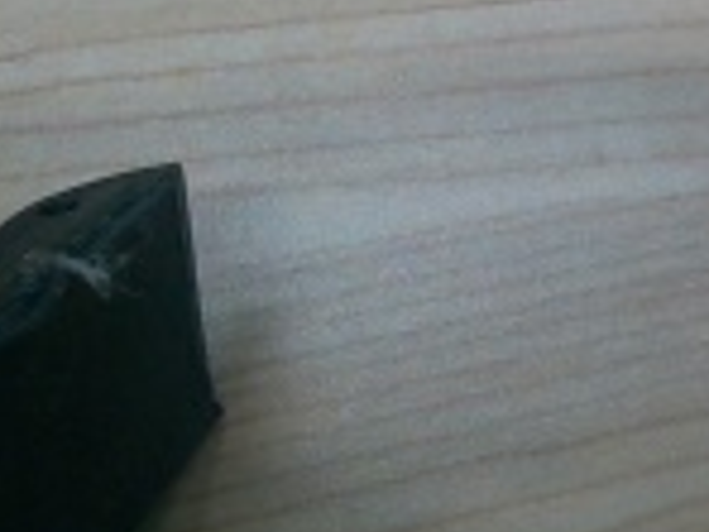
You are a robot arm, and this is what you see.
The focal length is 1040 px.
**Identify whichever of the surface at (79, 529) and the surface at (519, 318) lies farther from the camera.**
surface at (519, 318)

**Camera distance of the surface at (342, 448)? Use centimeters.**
10.0

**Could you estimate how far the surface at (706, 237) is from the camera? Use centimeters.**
9.9

